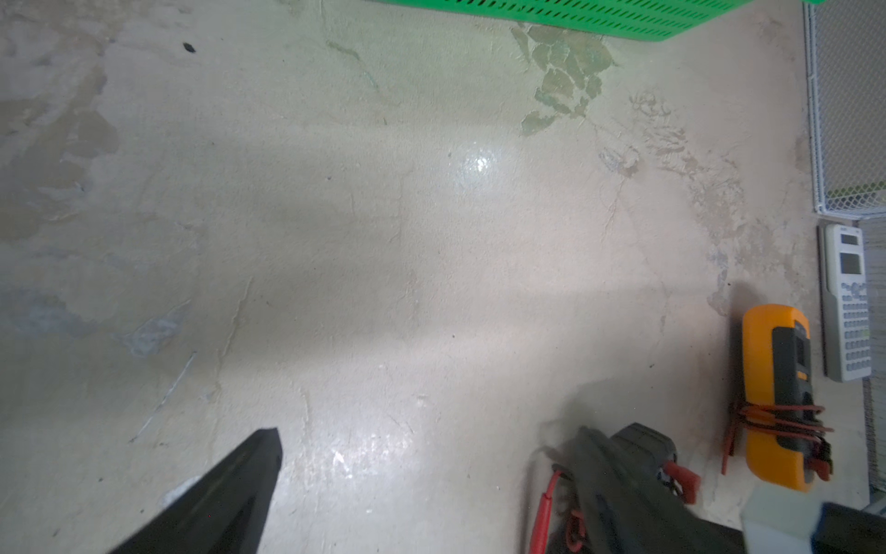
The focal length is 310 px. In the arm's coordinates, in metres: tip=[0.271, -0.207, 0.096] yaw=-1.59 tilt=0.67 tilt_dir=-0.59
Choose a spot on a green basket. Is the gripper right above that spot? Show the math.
Green basket: at (647, 20)
Spot straight below the gripper: (375, 382)
Offset right in the picture: about 0.195 m
Offset up in the picture: about 0.234 m
Picture right, in the arm's axes = (cos(yaw), sin(yaw)) = (cos(-1.59), sin(-1.59)) = (-0.019, -1.000)
Picture up, in the arm's axes = (-sin(yaw), cos(yaw)) = (1.000, -0.019)
Move = offset right * picture right + offset up * picture up = 0.195 * (-0.019, -1.000) + 0.234 * (1.000, -0.019) = (0.230, -0.199) m
New position = tip + move = (0.271, -0.207) + (0.230, -0.199) = (0.501, -0.406) m
Length of the move = sqrt(0.230^2 + (-0.199)^2) = 0.304 m
Lined up (within 0.02 m)? 0.304 >= 0.02, so no
